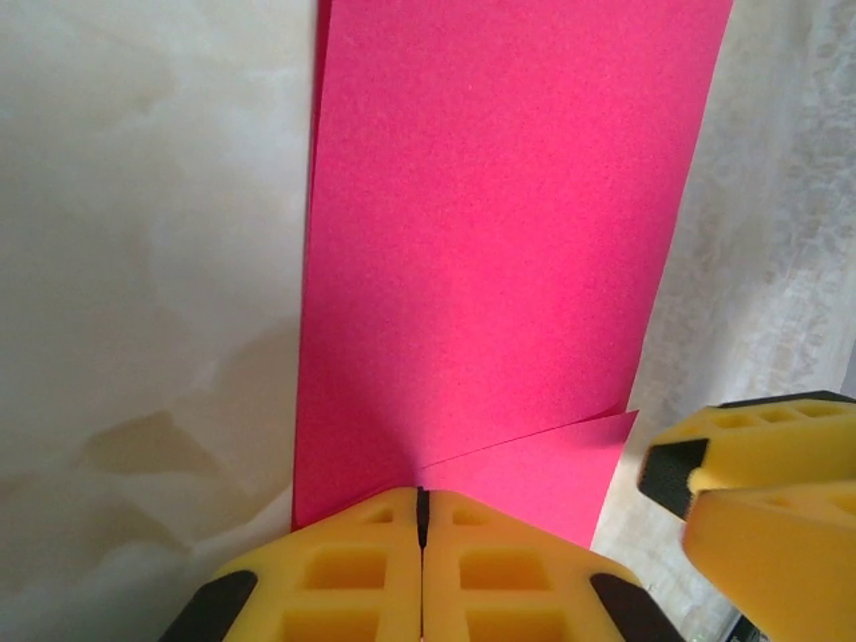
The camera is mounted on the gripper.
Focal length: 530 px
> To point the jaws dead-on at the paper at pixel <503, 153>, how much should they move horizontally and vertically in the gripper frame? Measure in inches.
right: 0.5 in, then up: 2.3 in
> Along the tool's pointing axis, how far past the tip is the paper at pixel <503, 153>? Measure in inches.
1.0 in
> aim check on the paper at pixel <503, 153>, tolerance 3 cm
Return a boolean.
false
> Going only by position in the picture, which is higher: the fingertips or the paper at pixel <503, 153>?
the paper at pixel <503, 153>
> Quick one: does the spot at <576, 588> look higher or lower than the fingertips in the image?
lower
